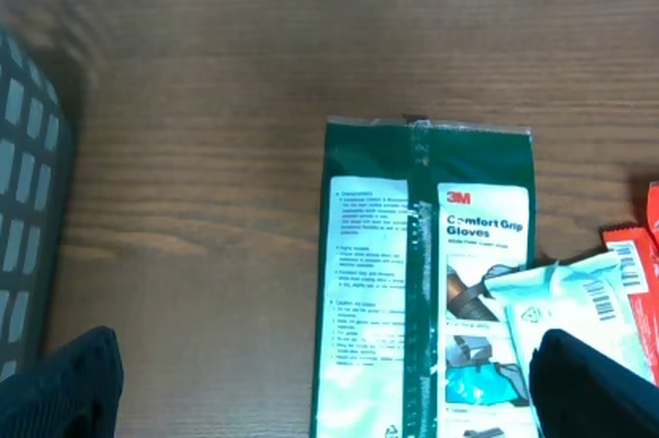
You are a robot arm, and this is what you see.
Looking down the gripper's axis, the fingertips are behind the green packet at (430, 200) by 221 millimeters.
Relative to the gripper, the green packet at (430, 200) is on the right.
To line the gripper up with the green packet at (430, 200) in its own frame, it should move 70 millimeters right and 88 millimeters down.
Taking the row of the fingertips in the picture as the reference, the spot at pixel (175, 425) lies below it.
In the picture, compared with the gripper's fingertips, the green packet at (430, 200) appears higher.
